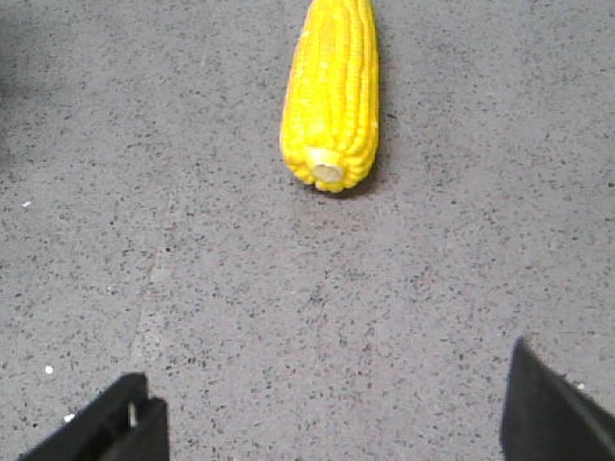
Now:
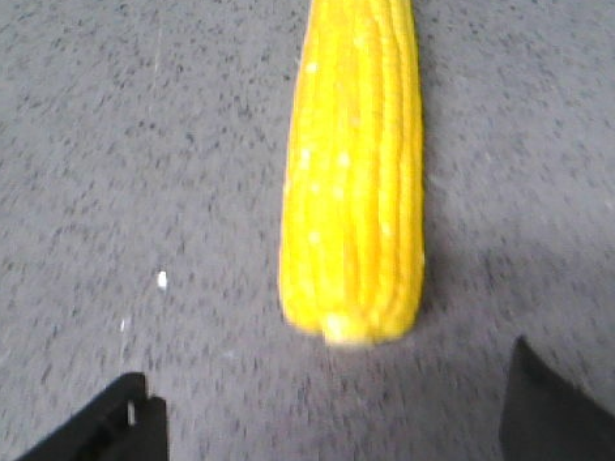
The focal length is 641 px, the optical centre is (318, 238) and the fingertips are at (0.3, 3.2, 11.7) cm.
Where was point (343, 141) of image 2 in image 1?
[324, 57]
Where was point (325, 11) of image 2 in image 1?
[316, 6]
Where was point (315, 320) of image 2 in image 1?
[303, 152]
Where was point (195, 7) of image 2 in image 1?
[231, 34]
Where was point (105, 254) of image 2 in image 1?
[160, 156]
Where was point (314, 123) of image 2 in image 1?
[306, 54]
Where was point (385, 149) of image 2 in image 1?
[351, 63]
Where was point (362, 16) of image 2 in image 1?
[338, 6]
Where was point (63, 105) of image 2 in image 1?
[138, 82]
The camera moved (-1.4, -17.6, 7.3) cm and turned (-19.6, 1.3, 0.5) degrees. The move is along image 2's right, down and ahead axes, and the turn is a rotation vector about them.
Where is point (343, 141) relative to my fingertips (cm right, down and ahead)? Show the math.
Match in image 1: (324, 57)
Lens distortion: small
With the camera's turn undone = (324, 57) rotated by (19.6, -1.3, -0.5) degrees = (306, -217)
Parallax in y = -217 - 141 = -358 px
Pixels from centre = -217 - 238 = -455 px
Depth = (focal length * move down - pixels from centre * move ahead) / parallax = (641 * (-17.6) - (-455) * 7.3) / (-358) = (-11281.6 - (-3321.5)) / (-358) = -7960.1 / (-358) = 22.2 cm
Right of the camera = (x - centre x) * depth / focal length = (343 - 318) * 22.2 / 641 = 0.9 cm
Down from the camera = (y - centre y) * depth / focal length = (141 - 238) * 22.2 / 641 = -3.4 cm
Offset = (right, down, depth) - fingertips = (0.9, -3.4, 22.2) - (0.3, 3.2, 11.7) = (0.6, -6.6, 10.5) cm
Would the fingertips close on that exact spot? no
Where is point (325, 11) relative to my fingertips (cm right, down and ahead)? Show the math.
Match in image 1: (316, 6)
Lens distortion: small
With the camera's turn undone = (316, 6) rotated by (19.6, -1.3, -0.5) degrees = (296, -290)
Parallax in y = -290 - 11 = -301 px
Pixels from centre = -290 - 238 = -528 px
Depth = (focal length * move down - pixels from centre * move ahead) / parallax = (641 * (-17.6) - (-528) * 7.3) / (-301) = (-11281.6 - (-3854.4)) / (-301) = -7427.2 / (-301) = 24.7 cm
Right of the camera = (x - centre x) * depth / focal length = (325 - 318) * 24.7 / 641 = 0.3 cm
Down from the camera = (y - centre y) * depth / focal length = (11 - 238) * 24.7 / 641 = -8.7 cm
Offset = (right, down, depth) - fingertips = (0.3, -8.7, 24.7) - (0.3, 3.2, 11.7) = (0.0, -11.9, 13.0) cm
Would the fingertips close on that exact spot? no
